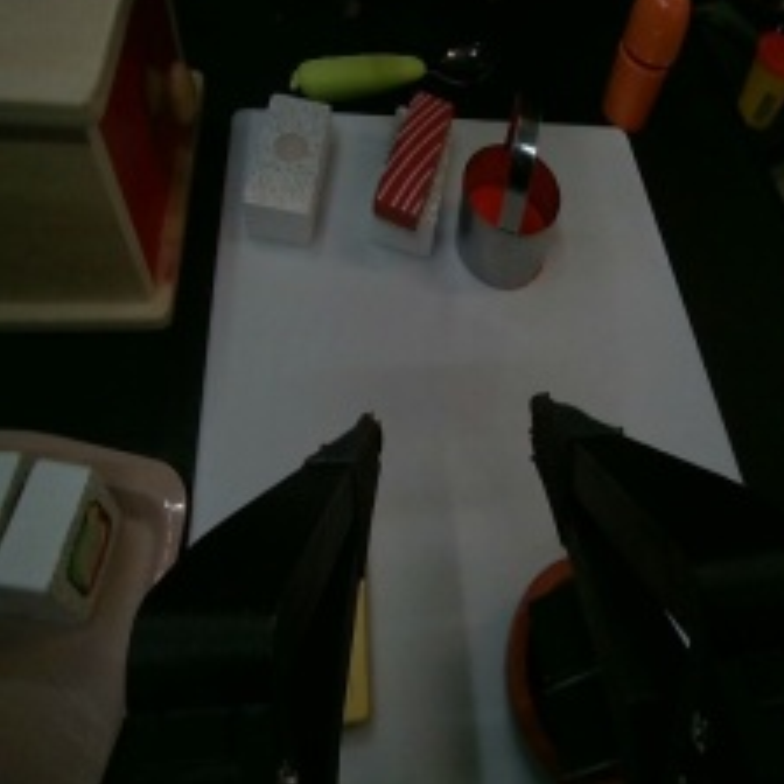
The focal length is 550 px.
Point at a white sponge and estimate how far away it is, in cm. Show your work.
Position in the image: (285, 173)
Opposite edges: (245, 163), (324, 176)
Size in the image = √((324 − 245)² + (176 − 163)²) = 80 px
Actual size ≈ 4.4 cm
Distance from the camera = focal length × actual size / size in the image = 550 × 4.4 / 80 = 30.2 cm
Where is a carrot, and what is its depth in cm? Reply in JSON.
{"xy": [652, 40], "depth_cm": 37.1}
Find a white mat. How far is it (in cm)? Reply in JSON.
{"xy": [453, 383], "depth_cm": 29.6}
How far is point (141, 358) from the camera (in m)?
0.275
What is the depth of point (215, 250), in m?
0.309
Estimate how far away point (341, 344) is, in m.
0.295
